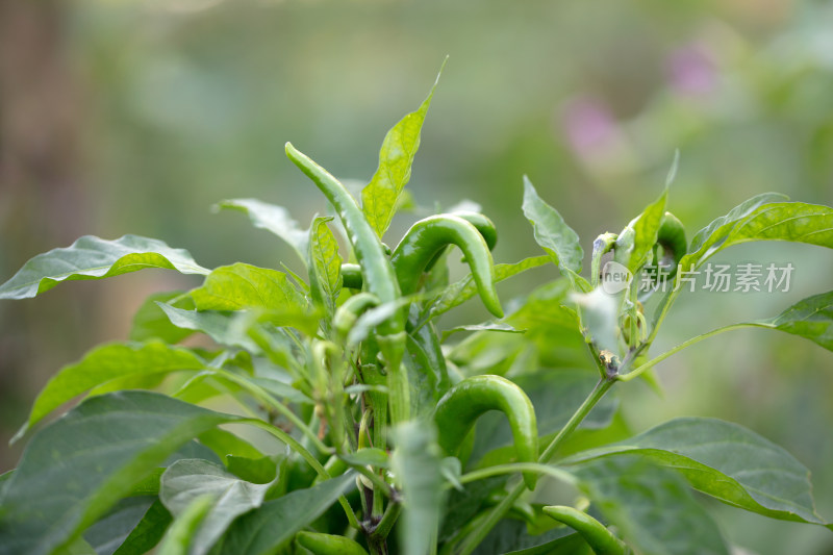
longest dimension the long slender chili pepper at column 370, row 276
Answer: 111 millimeters
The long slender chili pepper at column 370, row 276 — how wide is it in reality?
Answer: 12 millimeters
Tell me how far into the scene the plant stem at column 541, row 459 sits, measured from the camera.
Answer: 419 millimeters
